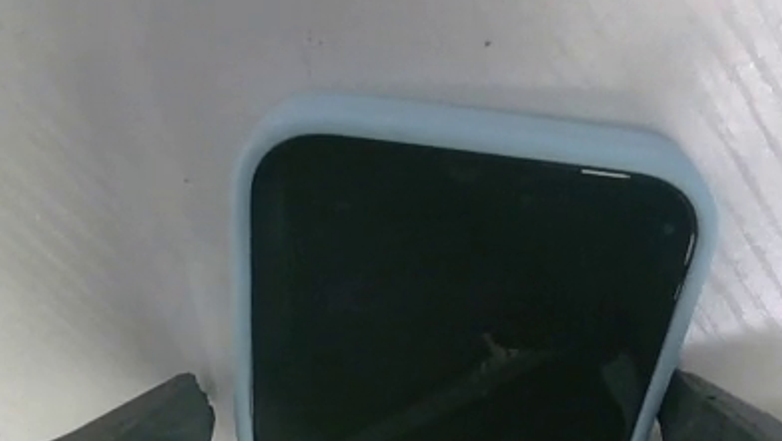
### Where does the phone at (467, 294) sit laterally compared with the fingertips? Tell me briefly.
0.2 inches right.

